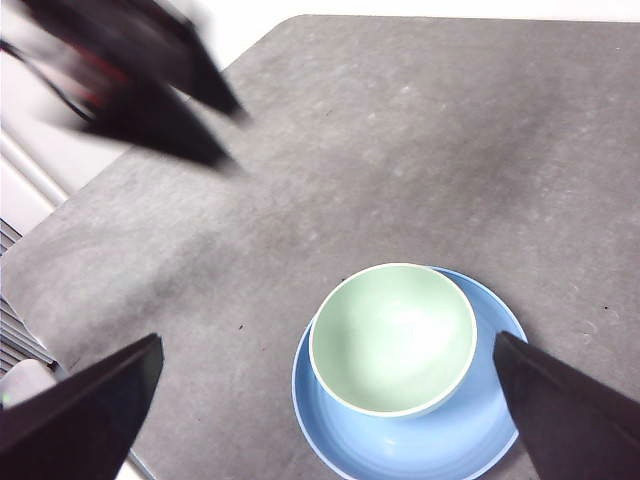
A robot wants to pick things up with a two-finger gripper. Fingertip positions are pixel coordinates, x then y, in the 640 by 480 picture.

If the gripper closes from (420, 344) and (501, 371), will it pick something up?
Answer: Yes

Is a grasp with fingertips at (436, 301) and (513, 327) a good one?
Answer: No

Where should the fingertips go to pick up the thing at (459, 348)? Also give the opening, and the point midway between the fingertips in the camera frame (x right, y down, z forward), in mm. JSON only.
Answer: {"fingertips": [[412, 367], [417, 442]], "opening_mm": 59, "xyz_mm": [69, 130, 359]}

